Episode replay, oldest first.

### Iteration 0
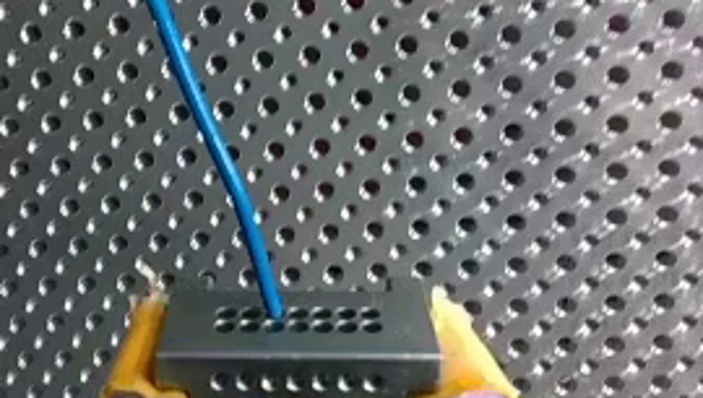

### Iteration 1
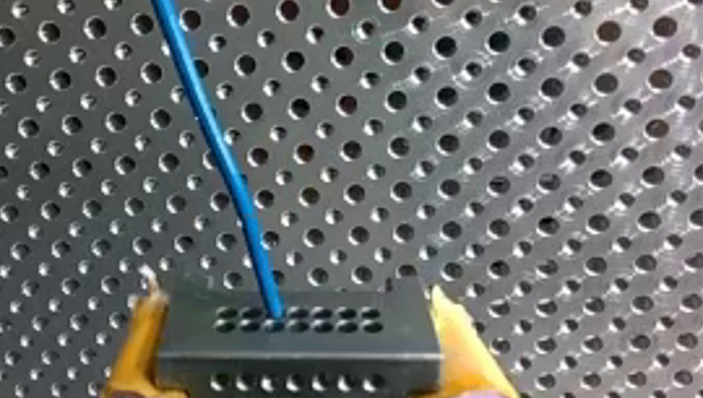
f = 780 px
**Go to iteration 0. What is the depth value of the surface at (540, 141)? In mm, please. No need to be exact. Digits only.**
332

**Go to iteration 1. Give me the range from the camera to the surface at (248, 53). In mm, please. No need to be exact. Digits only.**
318

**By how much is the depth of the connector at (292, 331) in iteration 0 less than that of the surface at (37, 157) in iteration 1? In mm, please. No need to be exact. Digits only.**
228

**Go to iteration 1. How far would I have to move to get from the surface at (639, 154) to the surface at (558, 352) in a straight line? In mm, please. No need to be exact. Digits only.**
99

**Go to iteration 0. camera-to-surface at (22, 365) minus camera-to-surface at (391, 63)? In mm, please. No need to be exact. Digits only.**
61

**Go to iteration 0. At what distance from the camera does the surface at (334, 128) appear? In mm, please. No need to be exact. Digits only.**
336

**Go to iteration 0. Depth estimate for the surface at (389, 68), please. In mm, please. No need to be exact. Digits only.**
329

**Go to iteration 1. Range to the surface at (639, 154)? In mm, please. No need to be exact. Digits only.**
328

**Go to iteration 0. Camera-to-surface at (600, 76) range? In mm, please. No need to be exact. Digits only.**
322

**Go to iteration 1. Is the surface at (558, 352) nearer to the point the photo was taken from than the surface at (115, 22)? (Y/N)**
N

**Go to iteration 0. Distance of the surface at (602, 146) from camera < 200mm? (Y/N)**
N

